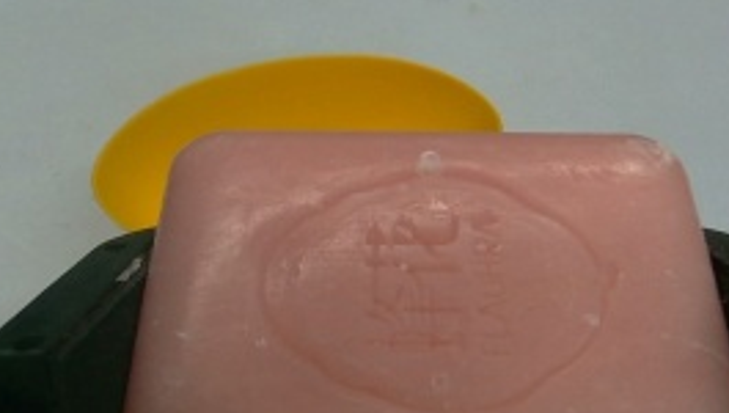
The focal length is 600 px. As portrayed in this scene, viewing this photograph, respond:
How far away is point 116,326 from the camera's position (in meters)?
0.07

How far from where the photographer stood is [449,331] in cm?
7.1

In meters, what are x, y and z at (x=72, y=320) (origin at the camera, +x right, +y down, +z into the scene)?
(-0.033, 0.013, 0.067)

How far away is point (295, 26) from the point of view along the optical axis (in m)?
0.30

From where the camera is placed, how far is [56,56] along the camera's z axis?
274 millimetres

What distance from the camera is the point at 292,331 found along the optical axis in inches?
2.81

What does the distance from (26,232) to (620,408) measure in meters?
0.22

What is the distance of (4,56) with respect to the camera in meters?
0.27

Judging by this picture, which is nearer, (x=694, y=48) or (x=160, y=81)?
(x=160, y=81)

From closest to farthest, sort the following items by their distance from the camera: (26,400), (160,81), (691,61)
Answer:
(26,400) → (160,81) → (691,61)

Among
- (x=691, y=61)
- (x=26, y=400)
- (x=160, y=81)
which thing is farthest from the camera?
(x=691, y=61)

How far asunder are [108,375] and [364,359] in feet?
0.10

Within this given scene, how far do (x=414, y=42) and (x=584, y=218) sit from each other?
0.24m

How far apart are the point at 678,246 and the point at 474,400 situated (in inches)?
1.36

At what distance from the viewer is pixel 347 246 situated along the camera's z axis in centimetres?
7.6

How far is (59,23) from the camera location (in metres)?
0.29

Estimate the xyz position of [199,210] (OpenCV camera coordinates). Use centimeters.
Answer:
(-2.2, 0.1, 7.9)

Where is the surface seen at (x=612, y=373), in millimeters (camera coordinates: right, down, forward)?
(29, 20, 70)

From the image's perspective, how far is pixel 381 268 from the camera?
0.07 m

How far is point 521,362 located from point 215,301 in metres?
0.04

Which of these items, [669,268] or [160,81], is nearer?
[669,268]

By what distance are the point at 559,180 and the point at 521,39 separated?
249 mm

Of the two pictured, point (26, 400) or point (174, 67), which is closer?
point (26, 400)
